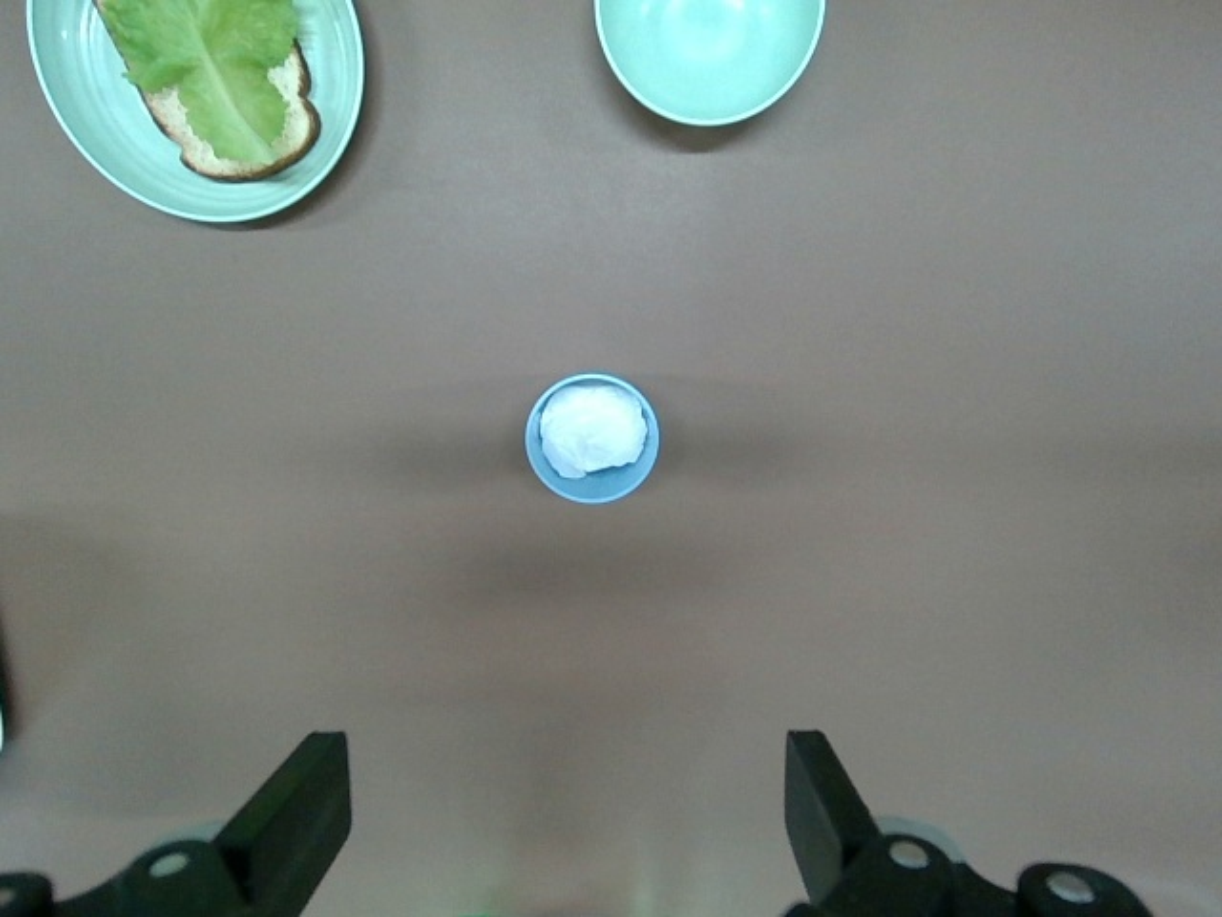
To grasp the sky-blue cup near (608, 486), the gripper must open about 90 millimetres.
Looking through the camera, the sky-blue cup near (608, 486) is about 501 millimetres away.
